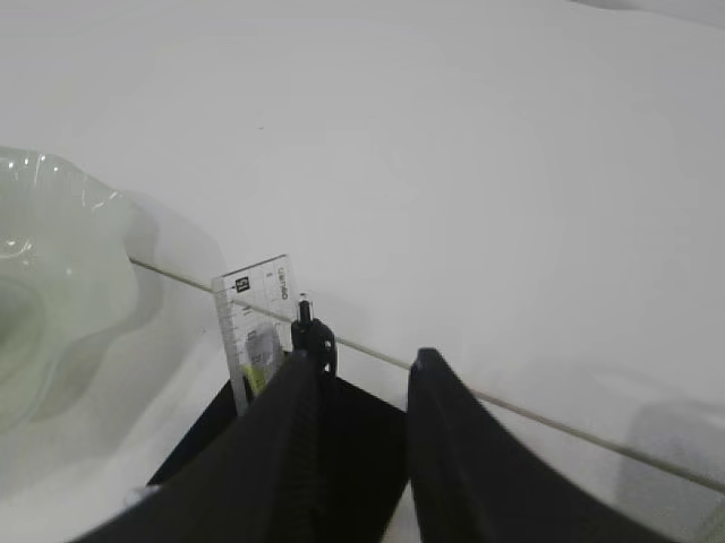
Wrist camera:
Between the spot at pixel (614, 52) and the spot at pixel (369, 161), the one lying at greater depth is the spot at pixel (614, 52).
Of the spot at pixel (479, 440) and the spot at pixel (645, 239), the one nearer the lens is the spot at pixel (479, 440).
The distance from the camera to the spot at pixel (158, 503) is 0.068 m.
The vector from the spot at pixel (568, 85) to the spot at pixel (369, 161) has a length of 0.238 m.
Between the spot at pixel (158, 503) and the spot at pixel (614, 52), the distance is 0.660 m.
